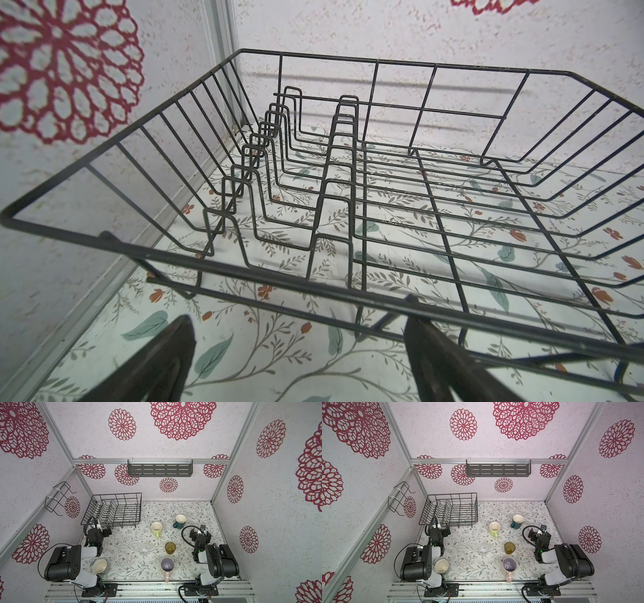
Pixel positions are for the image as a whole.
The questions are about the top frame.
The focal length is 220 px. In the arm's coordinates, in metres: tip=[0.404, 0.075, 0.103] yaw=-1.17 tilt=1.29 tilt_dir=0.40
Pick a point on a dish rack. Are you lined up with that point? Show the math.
Dish rack: at (363, 194)
Where the gripper would land, going straight down: (301, 383)
Error right in the image ≈ 0.083 m
Error up in the image ≈ 0.190 m
Image right, in the arm's axes = (cos(yaw), sin(yaw)) = (cos(-1.17), sin(-1.17)) = (0.390, -0.921)
Image up, in the arm's axes = (-sin(yaw), cos(yaw)) = (0.921, 0.390)
Move = error right · image right + error up · image up = 0.083 · (0.390, -0.921) + 0.190 · (0.921, 0.390) = (0.207, -0.002) m
Goal = tip + move = (0.404, 0.075) + (0.207, -0.002) = (0.611, 0.073) m
Distance to move = √(0.207² + (-0.002)²) = 0.207 m
Lined up (within 0.02 m)? 0.207 ≥ 0.02, so no
